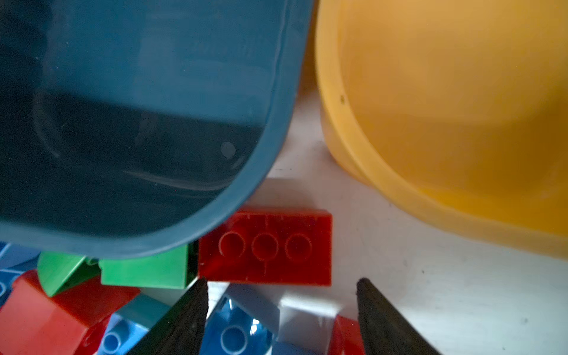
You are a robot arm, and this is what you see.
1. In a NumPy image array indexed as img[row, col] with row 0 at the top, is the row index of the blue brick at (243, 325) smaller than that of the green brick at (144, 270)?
no
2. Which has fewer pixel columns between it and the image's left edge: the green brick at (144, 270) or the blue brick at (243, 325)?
the green brick
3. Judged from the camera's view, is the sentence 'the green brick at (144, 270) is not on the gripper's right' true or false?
true
